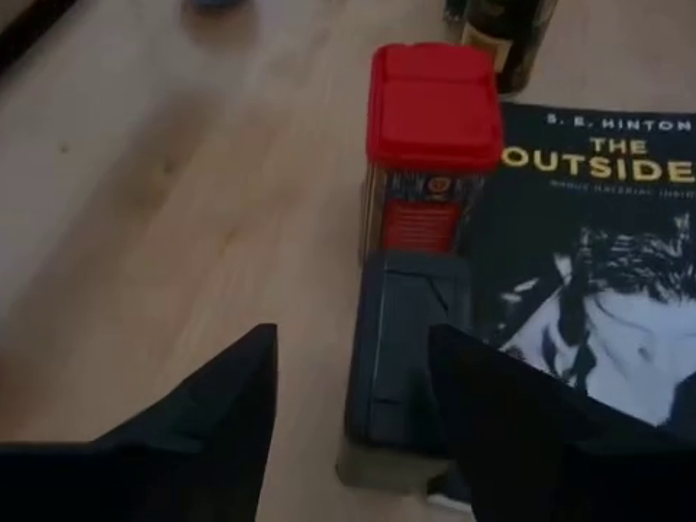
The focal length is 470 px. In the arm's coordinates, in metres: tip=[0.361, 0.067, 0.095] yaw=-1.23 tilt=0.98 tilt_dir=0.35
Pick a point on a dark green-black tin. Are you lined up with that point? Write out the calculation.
Dark green-black tin: pixel (409, 348)
Spot straight below the gripper: (352, 371)
Error right in the image: about 0.016 m
Error up in the image: about 0.006 m
Image right, in the arm's axes = (cos(yaw), sin(yaw)) = (cos(-1.23), sin(-1.23)) = (0.334, -0.942)
Image up, in the arm's axes = (-sin(yaw), cos(yaw)) = (0.942, 0.334)
Move = error right * image right + error up * image up = 0.016 * (0.334, -0.942) + 0.006 * (0.942, 0.334) = (0.011, -0.013) m
Goal = tip + move = (0.361, 0.067) + (0.011, -0.013) = (0.372, 0.054) m
Length of the move = sqrt(0.011^2 + (-0.013)^2) = 0.017 m
Lined up (within 0.02 m)? 0.017 < 0.02, so yes
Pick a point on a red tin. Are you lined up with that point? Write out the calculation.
Red tin: pixel (432, 138)
Spot straight below the gripper: (352, 371)
Error right in the image: about 0.033 m
Error up in the image: about 0.084 m
Image right, in the arm's axes = (cos(yaw), sin(yaw)) = (cos(-1.23), sin(-1.23)) = (0.334, -0.942)
Image up, in the arm's axes = (-sin(yaw), cos(yaw)) = (0.942, 0.334)
Move = error right * image right + error up * image up = 0.033 * (0.334, -0.942) + 0.084 * (0.942, 0.334) = (0.090, -0.003) m
Goal = tip + move = (0.361, 0.067) + (0.090, -0.003) = (0.451, 0.064) m
Length of the move = sqrt(0.090^2 + (-0.003)^2) = 0.090 m
Lined up (within 0.02 m)? 0.090 >= 0.02, so no
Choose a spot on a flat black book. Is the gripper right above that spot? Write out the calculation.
Flat black book: pixel (628, 276)
Spot straight below the gripper: (352, 371)
Error right in the image: about 0.127 m
Error up in the image: about 0.067 m
Image right, in the arm's axes = (cos(yaw), sin(yaw)) = (cos(-1.23), sin(-1.23)) = (0.334, -0.942)
Image up, in the arm's axes = (-sin(yaw), cos(yaw)) = (0.942, 0.334)
Move = error right * image right + error up * image up = 0.127 * (0.334, -0.942) + 0.067 * (0.942, 0.334) = (0.106, -0.097) m
Goal = tip + move = (0.361, 0.067) + (0.106, -0.097) = (0.467, -0.030) m
Length of the move = sqrt(0.106^2 + (-0.097)^2) = 0.144 m
Lined up (within 0.02 m)? 0.144 >= 0.02, so no
